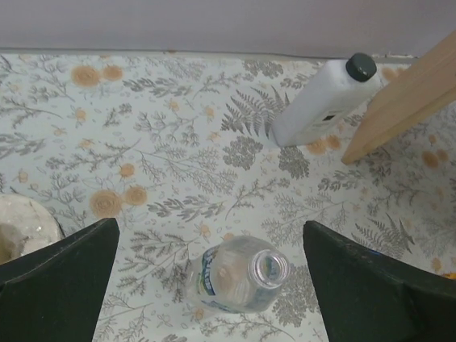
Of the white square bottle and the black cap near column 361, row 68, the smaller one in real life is the black cap.
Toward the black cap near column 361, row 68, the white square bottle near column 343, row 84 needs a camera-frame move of 18 mm right, 17 mm up and 8 mm back.
